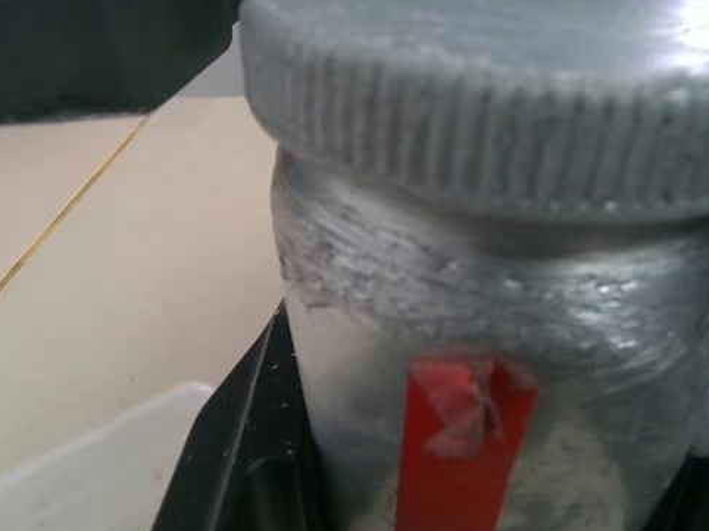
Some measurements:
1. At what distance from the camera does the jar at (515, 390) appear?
approximately 5.4cm
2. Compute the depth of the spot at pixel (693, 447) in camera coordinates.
approximately 6.0cm
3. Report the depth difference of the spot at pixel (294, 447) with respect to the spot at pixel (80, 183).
approximately -40.9cm
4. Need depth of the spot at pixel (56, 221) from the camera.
approximately 42.6cm
